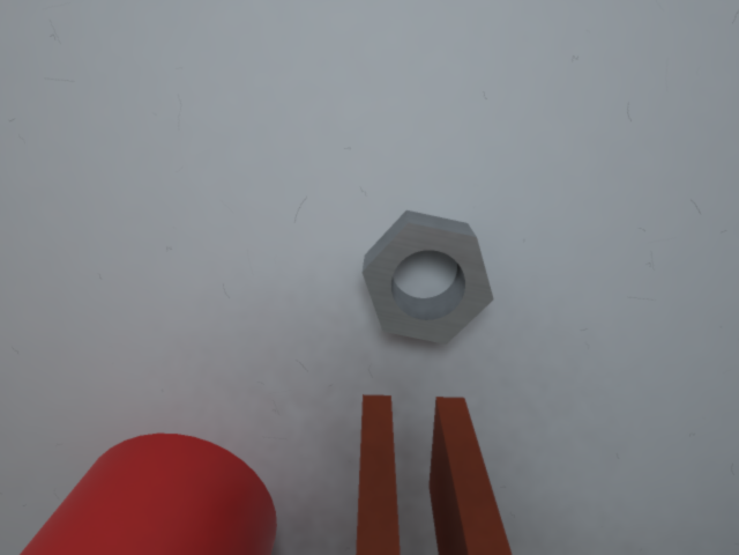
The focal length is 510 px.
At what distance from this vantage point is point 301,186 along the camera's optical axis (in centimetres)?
18.0

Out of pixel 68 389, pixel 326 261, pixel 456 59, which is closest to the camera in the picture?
pixel 456 59

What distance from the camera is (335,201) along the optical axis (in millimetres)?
181

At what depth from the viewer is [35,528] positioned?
0.234 meters

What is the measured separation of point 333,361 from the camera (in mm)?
201

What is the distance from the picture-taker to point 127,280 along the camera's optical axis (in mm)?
194

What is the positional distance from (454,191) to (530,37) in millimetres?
53

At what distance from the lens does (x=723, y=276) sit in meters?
0.185

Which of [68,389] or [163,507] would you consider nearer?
[163,507]

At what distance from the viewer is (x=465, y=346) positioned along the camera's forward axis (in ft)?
0.647

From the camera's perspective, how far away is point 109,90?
172 millimetres

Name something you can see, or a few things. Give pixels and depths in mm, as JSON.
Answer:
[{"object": "nut", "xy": [437, 309], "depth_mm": 179}]

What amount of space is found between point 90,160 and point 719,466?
10.65 inches

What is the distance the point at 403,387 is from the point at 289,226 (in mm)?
78

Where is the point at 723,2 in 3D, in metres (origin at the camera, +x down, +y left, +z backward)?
(-0.084, -0.108, -0.157)

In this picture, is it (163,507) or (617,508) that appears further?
(617,508)

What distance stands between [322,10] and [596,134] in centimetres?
9.8

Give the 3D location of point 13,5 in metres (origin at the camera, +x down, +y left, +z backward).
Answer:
(-0.087, 0.114, -0.165)
